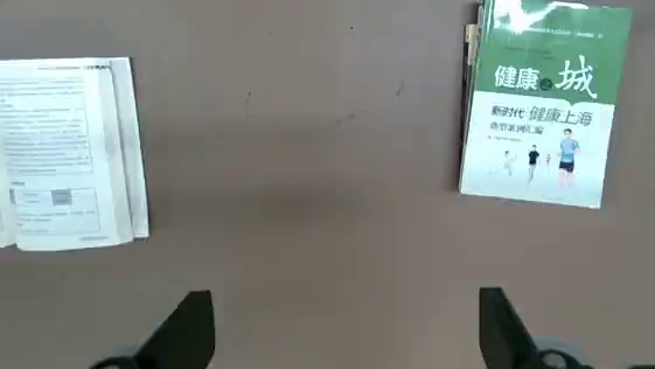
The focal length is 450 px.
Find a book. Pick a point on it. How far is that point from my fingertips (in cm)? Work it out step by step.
Where the fingertips would meet: at (350, 291), depth ≈ 15.6 cm
Book: at (551, 55), depth ≈ 52.9 cm
Ahead = object depth - fingertip depth = 52.9 - 15.6 = 37.3 cm
Right of the fingertips ≈ 21.6 cm
Down from the fingertips ≈ -14.5 cm
Distance = √(ahead² + right² + down²) = √(37.3² + 21.6² + (-14.5)²) = 45.5 cm
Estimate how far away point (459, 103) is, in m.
0.58
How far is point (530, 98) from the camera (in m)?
0.54
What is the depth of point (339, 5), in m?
0.56
